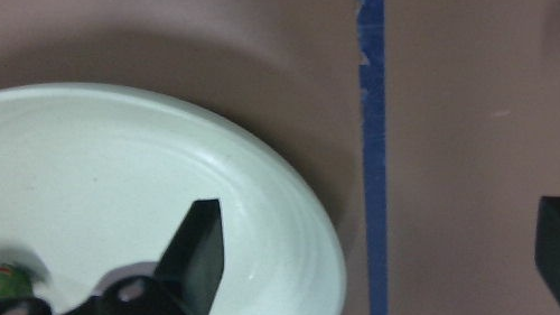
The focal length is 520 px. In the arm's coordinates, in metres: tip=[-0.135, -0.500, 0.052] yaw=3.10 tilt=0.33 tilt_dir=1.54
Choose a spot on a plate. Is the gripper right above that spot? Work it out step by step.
Plate: at (91, 172)
Where the gripper would land: (370, 110)
Gap right in the picture ≈ -0.114 m
Gap up in the picture ≈ -0.023 m
Picture right, in the arm's axes = (cos(yaw), sin(yaw)) = (cos(3.10), sin(3.10)) = (-0.999, 0.042)
Picture up, in the arm's axes = (-sin(yaw), cos(yaw)) = (-0.042, -0.999)
Move = gap right × picture right + gap up × picture up = -0.114 × (-0.999, 0.042) + (-0.023) × (-0.042, -0.999) = (0.115, 0.018) m
Target = tip + move = (-0.135, -0.500) + (0.115, 0.018) = (-0.020, -0.482) m
Distance to move = √(0.115² + 0.018²) = 0.116 m
Lined up (within 0.02 m)? 0.116 ≥ 0.02, so no
